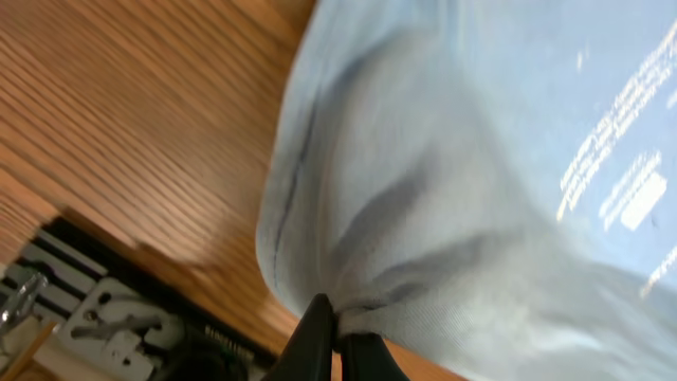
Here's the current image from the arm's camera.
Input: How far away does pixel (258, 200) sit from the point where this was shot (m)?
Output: About 0.247 metres from the camera.
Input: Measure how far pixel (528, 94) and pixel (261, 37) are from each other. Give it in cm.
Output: About 18.2 centimetres apart.
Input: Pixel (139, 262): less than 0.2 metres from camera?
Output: No.
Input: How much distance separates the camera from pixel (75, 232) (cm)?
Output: Approximately 24.0 centimetres.
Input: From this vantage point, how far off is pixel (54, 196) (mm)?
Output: Roughly 234 millimetres.
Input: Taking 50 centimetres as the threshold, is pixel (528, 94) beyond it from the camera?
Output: No.
